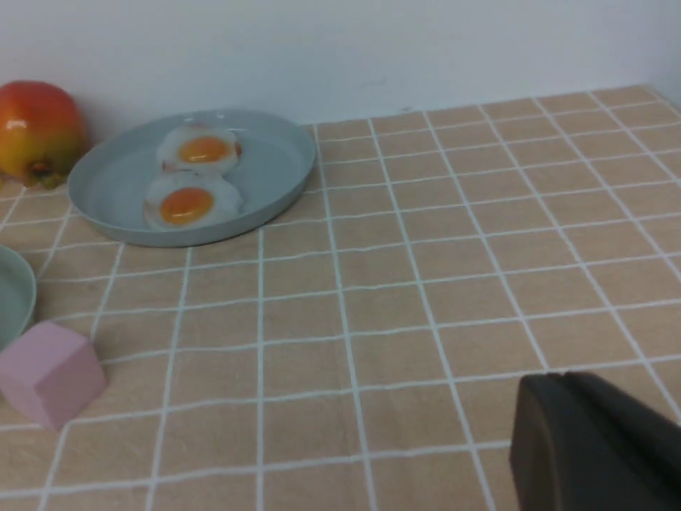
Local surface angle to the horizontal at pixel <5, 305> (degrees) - 13°
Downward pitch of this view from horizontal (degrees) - 37°
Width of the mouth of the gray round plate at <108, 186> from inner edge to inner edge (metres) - 0.175 m
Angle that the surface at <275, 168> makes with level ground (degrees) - 4°
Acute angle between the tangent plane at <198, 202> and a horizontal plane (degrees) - 9°
